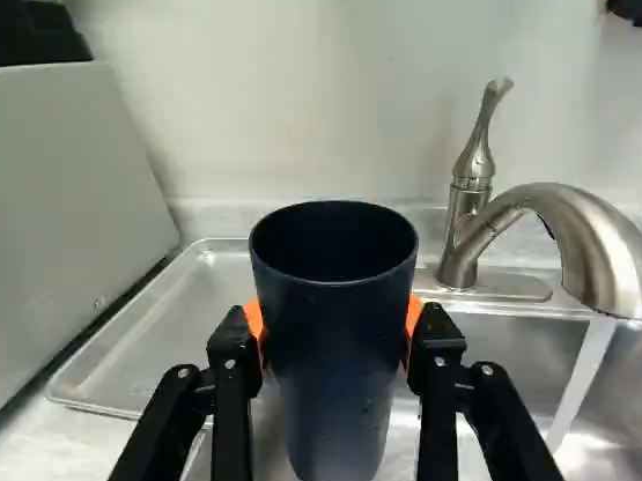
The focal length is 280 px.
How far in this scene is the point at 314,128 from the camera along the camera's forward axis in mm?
437

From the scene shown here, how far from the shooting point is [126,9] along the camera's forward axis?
15.82 inches

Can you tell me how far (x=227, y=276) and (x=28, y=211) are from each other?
26.0 centimetres

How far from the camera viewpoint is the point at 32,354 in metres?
0.31

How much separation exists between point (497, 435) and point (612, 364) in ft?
1.25

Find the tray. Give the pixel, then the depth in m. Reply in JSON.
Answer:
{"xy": [172, 340], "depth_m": 0.375}

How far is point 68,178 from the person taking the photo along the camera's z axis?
338 millimetres

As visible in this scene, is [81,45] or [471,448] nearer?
[471,448]

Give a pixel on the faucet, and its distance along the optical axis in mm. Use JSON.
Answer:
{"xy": [617, 256], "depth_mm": 146}

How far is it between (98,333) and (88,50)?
367 mm

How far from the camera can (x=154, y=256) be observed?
1.541ft

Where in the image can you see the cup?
(339,370)

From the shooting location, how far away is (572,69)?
331 mm

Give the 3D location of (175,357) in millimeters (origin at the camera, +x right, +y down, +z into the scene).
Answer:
(-182, 147, 352)

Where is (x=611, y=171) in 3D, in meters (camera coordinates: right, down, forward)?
(0.424, -0.101, 0.379)

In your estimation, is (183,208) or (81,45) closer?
(81,45)

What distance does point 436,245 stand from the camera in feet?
1.52

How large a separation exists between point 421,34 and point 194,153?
0.40m

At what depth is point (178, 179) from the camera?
53.5cm

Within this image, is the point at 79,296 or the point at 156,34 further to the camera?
the point at 156,34
